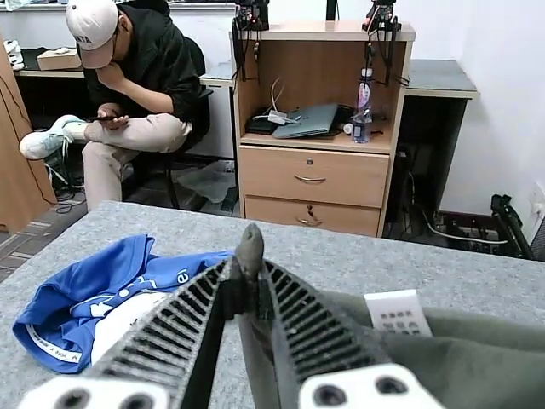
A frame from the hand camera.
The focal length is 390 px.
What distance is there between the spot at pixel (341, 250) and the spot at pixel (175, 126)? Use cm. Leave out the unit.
107.4

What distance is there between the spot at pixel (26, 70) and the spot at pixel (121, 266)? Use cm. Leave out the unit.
168.1

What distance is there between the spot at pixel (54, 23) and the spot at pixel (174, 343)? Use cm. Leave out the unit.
240.9

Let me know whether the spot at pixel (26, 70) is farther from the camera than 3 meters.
no

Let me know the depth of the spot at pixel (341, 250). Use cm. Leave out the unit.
60.0

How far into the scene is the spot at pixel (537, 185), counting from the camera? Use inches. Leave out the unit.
52.5

